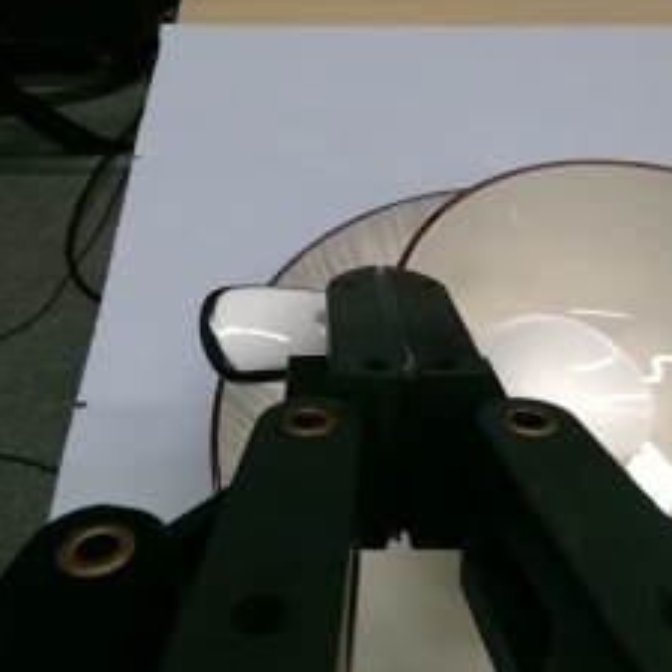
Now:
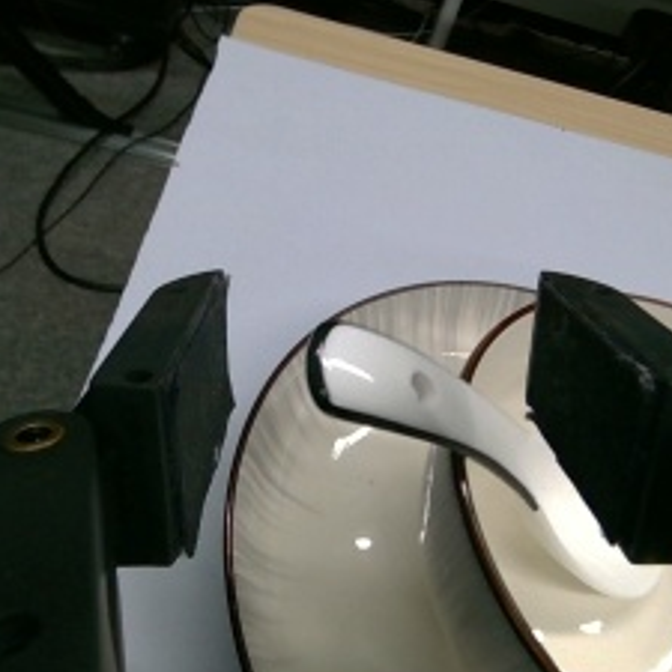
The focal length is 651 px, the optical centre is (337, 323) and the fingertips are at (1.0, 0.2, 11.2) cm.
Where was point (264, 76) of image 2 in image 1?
[214, 54]
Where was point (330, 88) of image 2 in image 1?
[277, 47]
